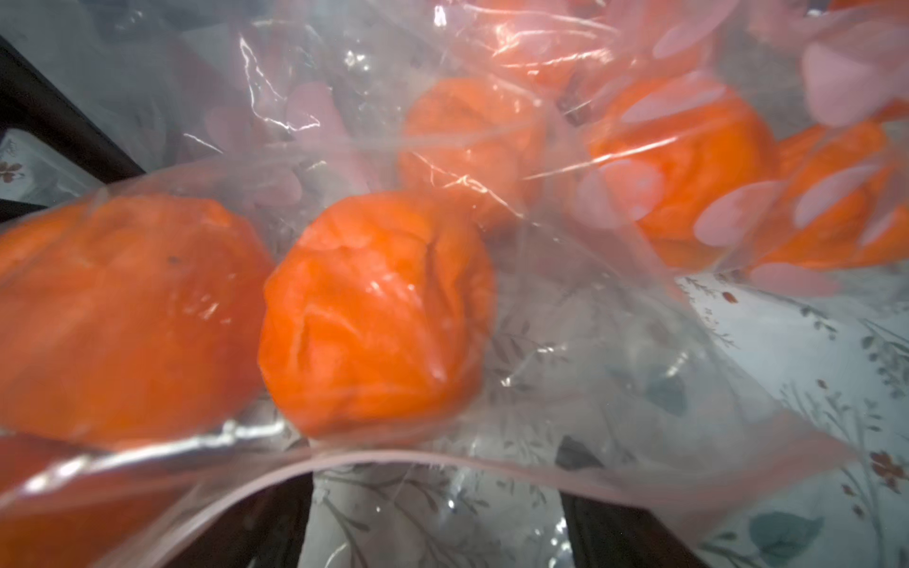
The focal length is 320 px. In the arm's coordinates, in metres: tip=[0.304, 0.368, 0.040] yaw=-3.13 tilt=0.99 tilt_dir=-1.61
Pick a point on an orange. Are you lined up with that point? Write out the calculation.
Orange: at (342, 316)
Going straight down, the gripper lands at: (437, 463)
Error right in the image ≈ -0.030 m
Error up in the image ≈ 0.030 m
Image right, in the arm's axes = (cos(yaw), sin(yaw)) = (cos(-3.13), sin(-3.13)) = (-1.000, -0.012)
Image up, in the arm's axes = (-sin(yaw), cos(yaw)) = (0.012, -1.000)
Move = error right * image right + error up * image up = -0.030 * (-1.000, -0.012) + 0.030 * (0.012, -1.000) = (0.030, -0.030) m
Goal = tip + move = (0.304, 0.368) + (0.030, -0.030) = (0.334, 0.338) m
Distance to move = sqrt(0.030^2 + (-0.030)^2) = 0.042 m
Lined up (within 0.02 m)? 0.042 >= 0.02, so no
